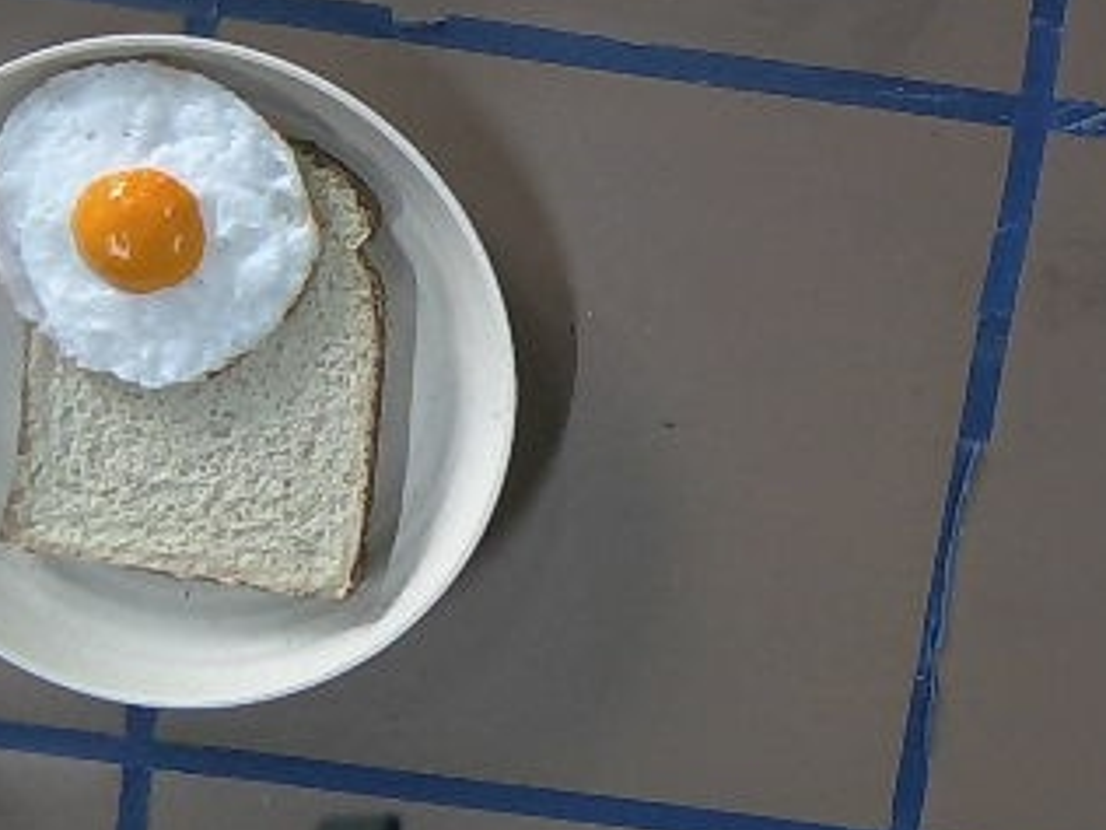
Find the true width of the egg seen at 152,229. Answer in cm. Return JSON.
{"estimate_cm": 9.4}
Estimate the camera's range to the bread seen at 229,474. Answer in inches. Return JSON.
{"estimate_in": 18.8}
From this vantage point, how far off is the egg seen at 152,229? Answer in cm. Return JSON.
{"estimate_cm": 44.8}
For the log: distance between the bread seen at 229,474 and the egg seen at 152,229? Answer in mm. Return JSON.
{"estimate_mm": 78}
